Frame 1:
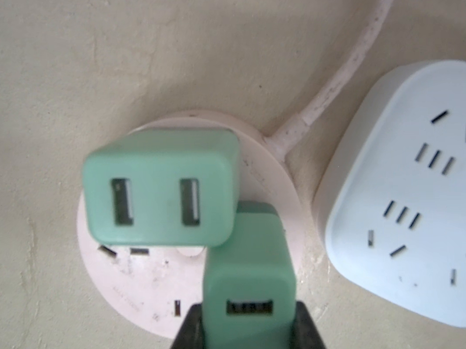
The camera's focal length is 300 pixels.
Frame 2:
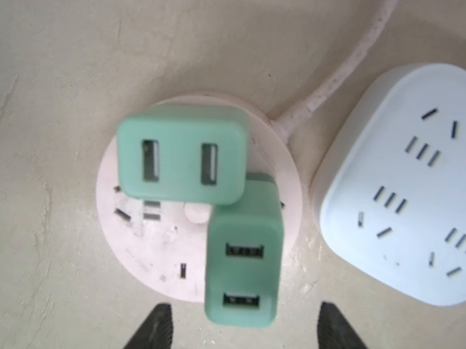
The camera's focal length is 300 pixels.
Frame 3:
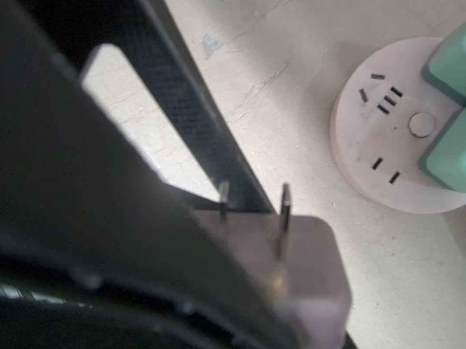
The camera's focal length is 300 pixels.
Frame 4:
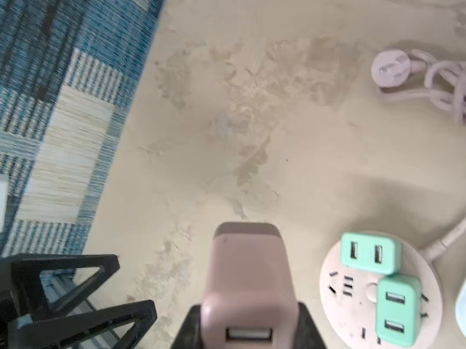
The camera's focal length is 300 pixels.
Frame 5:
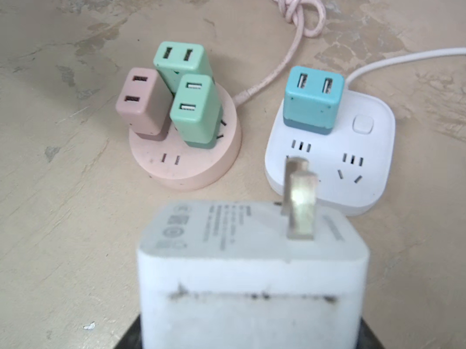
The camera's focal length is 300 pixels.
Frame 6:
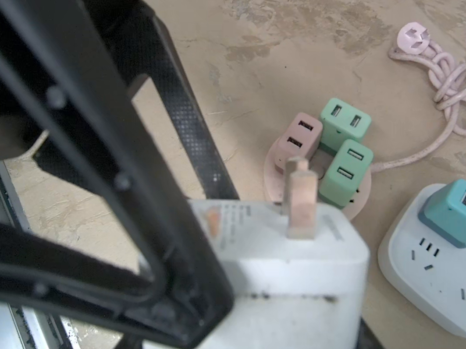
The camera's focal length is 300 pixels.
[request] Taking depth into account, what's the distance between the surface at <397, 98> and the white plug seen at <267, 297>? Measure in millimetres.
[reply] ~343 millimeters
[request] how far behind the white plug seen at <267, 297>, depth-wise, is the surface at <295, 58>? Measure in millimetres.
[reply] ~304 millimeters
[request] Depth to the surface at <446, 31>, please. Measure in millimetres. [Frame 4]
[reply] ~280 millimeters
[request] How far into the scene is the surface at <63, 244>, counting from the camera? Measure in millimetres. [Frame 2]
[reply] ~190 millimeters
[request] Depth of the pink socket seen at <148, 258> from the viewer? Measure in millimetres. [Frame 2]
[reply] ~155 millimeters
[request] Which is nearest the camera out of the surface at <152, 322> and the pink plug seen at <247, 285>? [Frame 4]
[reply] the pink plug seen at <247, 285>
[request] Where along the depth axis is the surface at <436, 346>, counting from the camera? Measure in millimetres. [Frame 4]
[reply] ~253 millimeters
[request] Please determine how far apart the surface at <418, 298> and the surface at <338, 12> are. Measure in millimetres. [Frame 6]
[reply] ~341 millimeters
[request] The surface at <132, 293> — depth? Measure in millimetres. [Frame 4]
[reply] ~496 millimeters
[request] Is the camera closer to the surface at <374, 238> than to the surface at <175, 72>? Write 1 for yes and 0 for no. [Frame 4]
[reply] 1
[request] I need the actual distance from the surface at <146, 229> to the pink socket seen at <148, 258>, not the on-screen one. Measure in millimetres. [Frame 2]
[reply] ~15 millimeters
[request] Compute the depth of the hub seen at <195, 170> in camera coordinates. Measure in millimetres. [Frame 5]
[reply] ~250 millimeters
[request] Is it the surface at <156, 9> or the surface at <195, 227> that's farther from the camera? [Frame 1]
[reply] the surface at <156, 9>
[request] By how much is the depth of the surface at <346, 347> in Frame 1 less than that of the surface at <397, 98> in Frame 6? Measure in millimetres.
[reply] 155 millimeters
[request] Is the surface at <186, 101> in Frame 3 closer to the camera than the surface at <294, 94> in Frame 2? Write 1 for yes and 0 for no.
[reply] 1
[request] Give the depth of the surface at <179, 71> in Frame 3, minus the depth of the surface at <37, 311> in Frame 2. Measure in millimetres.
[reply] -147 millimeters
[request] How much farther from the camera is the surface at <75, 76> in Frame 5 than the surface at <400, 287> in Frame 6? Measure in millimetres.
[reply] 103 millimeters
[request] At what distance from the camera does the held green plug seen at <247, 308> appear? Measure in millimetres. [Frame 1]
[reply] ~82 millimeters
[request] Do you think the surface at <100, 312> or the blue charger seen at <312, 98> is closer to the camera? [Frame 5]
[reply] the blue charger seen at <312, 98>
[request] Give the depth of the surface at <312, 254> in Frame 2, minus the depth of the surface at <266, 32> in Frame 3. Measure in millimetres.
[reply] -35 millimeters
